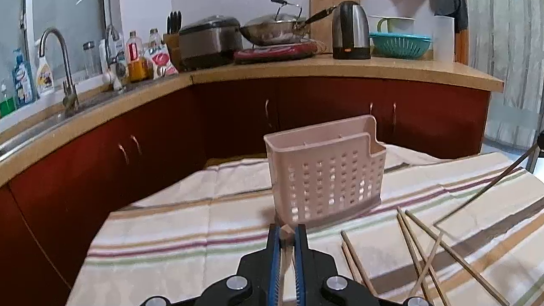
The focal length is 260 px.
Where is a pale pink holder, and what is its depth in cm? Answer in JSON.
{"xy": [326, 171], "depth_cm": 35.5}
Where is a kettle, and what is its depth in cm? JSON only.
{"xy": [350, 20], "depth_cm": 80.1}
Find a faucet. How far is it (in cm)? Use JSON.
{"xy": [71, 102], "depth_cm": 78.2}
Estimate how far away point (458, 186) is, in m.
0.458
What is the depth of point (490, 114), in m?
1.260
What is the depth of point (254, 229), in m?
0.412
